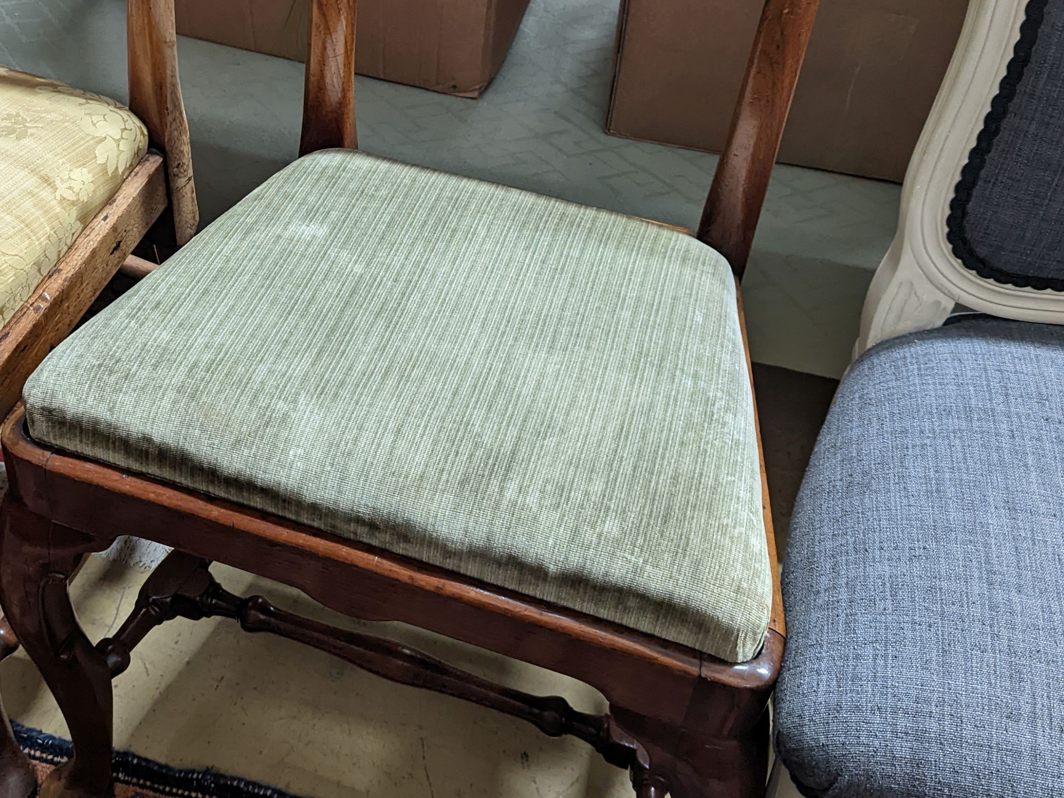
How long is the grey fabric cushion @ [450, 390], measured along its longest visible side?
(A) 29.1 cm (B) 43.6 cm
(B) 43.6 cm
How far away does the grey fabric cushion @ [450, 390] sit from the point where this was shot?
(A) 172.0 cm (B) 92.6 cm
(B) 92.6 cm
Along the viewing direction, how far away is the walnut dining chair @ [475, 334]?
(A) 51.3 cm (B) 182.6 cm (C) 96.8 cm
(C) 96.8 cm
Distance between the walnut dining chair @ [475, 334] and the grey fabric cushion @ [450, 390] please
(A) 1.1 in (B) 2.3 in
(B) 2.3 in
